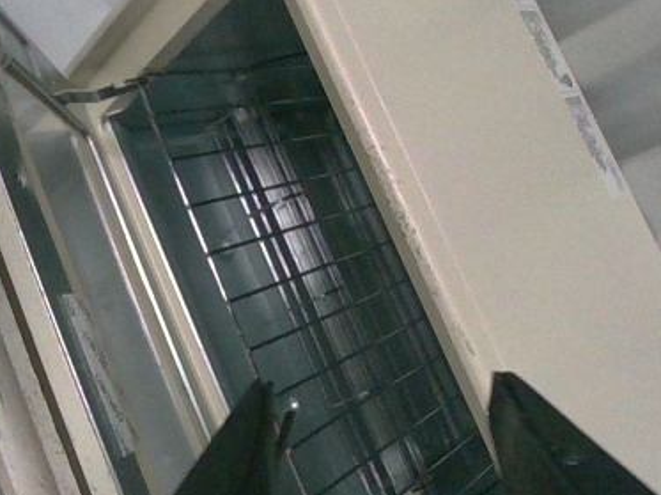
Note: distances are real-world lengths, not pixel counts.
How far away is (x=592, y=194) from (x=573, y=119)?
0.045 meters

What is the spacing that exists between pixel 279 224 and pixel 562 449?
34.5 centimetres

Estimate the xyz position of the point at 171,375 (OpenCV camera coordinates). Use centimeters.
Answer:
(-7.6, 6.1, 33.4)

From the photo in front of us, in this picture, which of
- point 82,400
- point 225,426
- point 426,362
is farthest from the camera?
point 426,362

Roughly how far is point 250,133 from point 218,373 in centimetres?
15.3

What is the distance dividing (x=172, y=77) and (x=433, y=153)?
0.471ft

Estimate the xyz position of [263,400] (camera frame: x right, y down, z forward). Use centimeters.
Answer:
(-0.9, 2.0, 9.3)

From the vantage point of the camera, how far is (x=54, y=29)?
408mm

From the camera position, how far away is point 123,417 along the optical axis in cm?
20.9

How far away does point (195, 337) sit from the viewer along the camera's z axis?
34.0 centimetres

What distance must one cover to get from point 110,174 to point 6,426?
0.574 feet

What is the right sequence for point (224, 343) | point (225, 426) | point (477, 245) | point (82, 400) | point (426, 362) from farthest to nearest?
point (426, 362) > point (224, 343) > point (477, 245) > point (82, 400) > point (225, 426)

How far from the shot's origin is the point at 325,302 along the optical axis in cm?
41.8

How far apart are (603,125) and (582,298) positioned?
14.2 cm

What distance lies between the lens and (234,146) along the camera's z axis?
0.418 metres

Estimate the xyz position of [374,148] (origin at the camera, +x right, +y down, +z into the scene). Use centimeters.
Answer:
(1.5, -3.4, 24.2)

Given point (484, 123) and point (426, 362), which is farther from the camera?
point (426, 362)

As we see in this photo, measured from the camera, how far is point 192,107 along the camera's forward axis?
378 millimetres

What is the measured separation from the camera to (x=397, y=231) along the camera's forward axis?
0.789ft

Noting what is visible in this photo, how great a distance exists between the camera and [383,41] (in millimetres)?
271

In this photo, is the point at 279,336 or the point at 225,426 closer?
the point at 225,426

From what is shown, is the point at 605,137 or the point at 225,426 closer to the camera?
the point at 225,426

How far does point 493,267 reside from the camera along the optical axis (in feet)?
0.861
